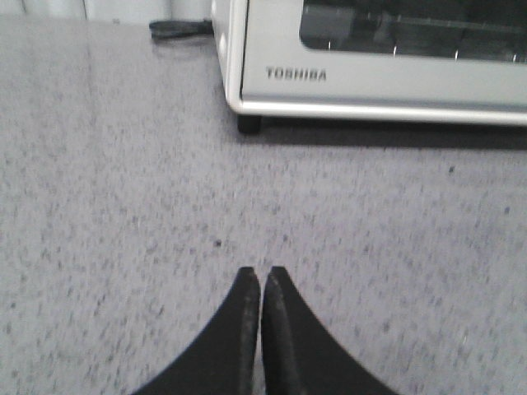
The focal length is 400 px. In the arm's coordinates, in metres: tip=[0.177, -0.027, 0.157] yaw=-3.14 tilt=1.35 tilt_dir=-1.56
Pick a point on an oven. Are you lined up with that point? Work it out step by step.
Oven: pixel (370, 74)
Spot straight below the gripper: (258, 392)
Offset right in the picture ≈ 0.070 m
Offset up in the picture ≈ 0.186 m
Picture right, in the arm's axes = (cos(yaw), sin(yaw)) = (cos(-3.14), sin(-3.14)) = (-1.000, -0.002)
Picture up, in the arm's axes = (-sin(yaw), cos(yaw)) = (0.002, -1.000)
Move = offset right × picture right + offset up × picture up = 0.070 × (-1.000, -0.002) + 0.186 × (0.002, -1.000) = (-0.070, -0.186) m
Goal = tip + move = (0.177, -0.027) + (-0.070, -0.186) = (0.107, -0.213) m
Length of the move = √((-0.070)² + (-0.186)²) = 0.199 m
Lined up (within 0.02 m)? 0.199 ≥ 0.02, so no
